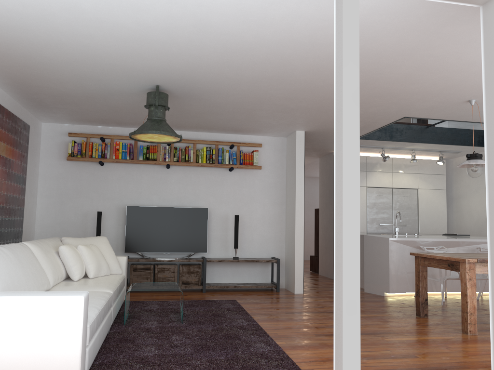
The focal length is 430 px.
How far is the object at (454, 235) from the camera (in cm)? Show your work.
Edge pixels: (442, 234), (470, 235)
Physical span: about 48.2 cm
Span in pixels = sqrt((470 - 442)^2 + (235 - 234)^2) = 28 px
Depth = focal length * physical span / span in pixels = 430 * 48.2 / 28 = 740.2 cm
